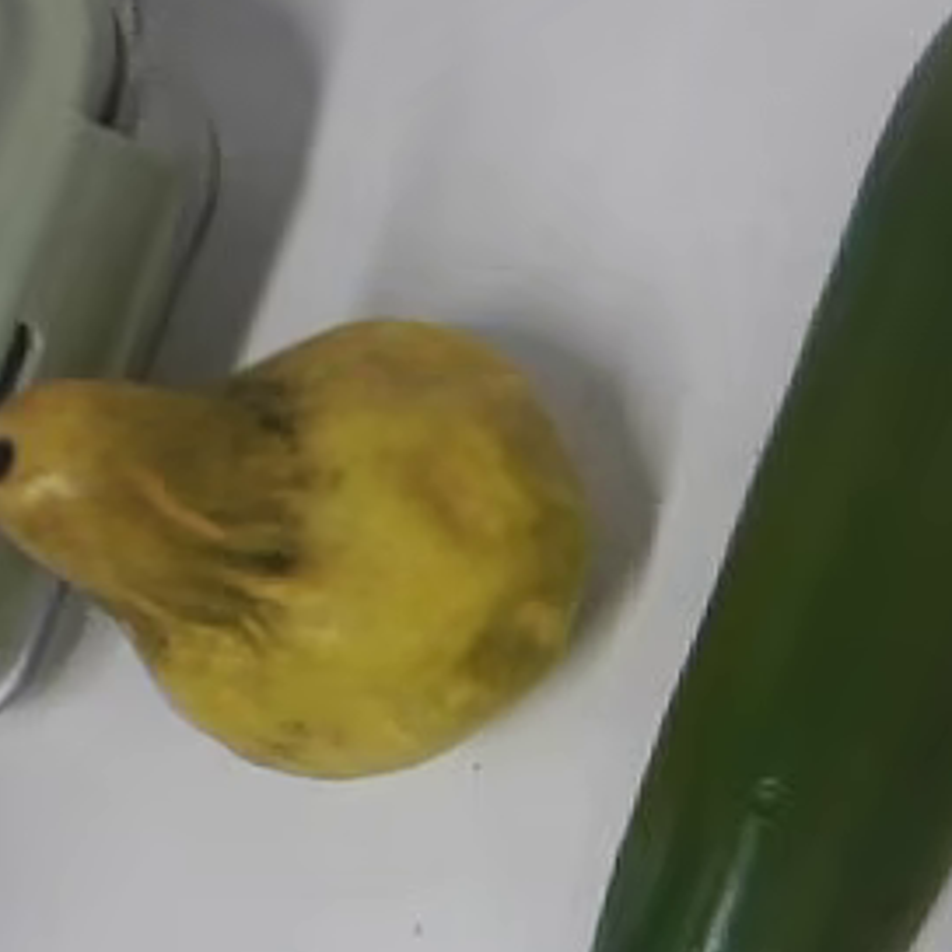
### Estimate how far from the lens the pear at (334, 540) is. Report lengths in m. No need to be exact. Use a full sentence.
In camera coordinates, the pear at (334, 540) has a depth of 0.24 m.

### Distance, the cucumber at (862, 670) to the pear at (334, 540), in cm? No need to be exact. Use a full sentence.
A string stretched from the cucumber at (862, 670) to the pear at (334, 540) would measure 8 cm.

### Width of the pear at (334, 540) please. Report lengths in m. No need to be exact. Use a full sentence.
The width across the pear at (334, 540) works out to 0.07 m.

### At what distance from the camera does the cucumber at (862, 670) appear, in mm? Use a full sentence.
The camera is separated from the cucumber at (862, 670) by 237 mm.

